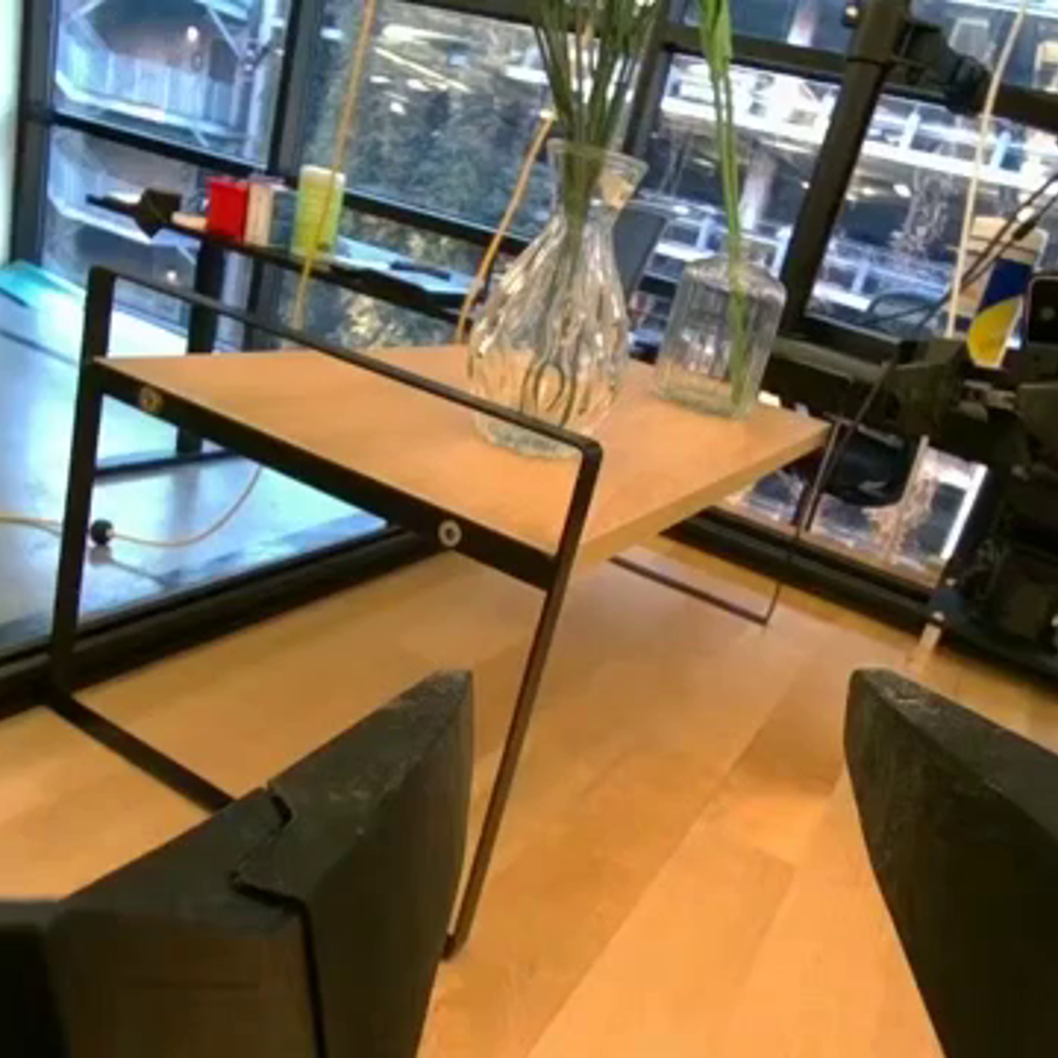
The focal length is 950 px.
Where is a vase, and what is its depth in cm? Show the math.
Pixel: (551, 339)
Edges: (528, 413), (614, 154)
Span in the image = √((614 - 528)² + (413 - 154)²) = 273 px
Physical span ≈ 10.0 cm
Depth = focal length × physical span / span in the image = 950 × 10.0 / 273 = 34.8 cm
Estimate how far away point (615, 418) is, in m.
0.484
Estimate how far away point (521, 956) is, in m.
0.331
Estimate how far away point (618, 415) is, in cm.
49.3
